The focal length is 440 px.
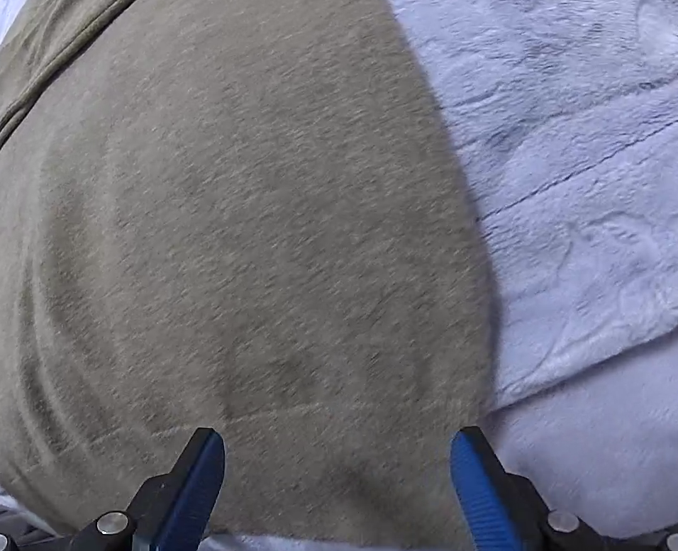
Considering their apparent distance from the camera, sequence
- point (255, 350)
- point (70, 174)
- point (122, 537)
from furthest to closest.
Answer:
1. point (70, 174)
2. point (255, 350)
3. point (122, 537)

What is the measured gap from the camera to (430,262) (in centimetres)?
13.3

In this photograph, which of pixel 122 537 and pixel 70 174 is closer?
pixel 122 537

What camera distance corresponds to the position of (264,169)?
14.9cm

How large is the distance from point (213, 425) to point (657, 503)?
0.594ft

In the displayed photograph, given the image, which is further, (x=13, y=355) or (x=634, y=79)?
(x=13, y=355)

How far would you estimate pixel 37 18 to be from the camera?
28.8 cm

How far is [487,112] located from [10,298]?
28.0cm

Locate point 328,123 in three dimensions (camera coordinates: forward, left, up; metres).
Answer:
(0.142, 0.004, 0.052)

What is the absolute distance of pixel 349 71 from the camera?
14.0 cm

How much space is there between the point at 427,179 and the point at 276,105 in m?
0.062

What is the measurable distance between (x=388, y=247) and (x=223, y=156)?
0.072 m

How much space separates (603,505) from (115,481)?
0.223 m

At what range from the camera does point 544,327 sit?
4.98 inches

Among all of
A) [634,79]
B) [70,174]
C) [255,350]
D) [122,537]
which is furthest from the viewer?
[70,174]

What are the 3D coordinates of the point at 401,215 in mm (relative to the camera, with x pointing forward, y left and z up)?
(134, -19, 19)

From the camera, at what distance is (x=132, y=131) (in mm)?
187

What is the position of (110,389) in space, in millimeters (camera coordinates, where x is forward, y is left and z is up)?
(174, 104, -49)

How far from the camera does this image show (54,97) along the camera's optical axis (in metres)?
0.252

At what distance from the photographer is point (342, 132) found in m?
0.140

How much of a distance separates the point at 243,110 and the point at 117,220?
7.9cm

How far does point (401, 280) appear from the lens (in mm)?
137

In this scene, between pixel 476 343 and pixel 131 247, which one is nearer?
pixel 476 343
